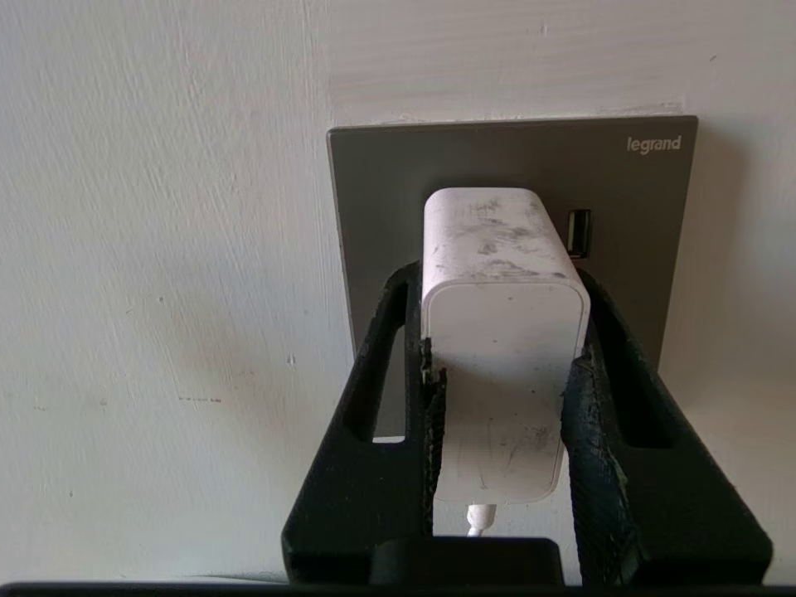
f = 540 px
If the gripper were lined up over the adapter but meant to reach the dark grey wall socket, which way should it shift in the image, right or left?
left
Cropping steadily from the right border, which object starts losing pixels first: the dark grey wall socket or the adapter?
the adapter
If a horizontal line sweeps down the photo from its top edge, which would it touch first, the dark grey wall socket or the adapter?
the dark grey wall socket
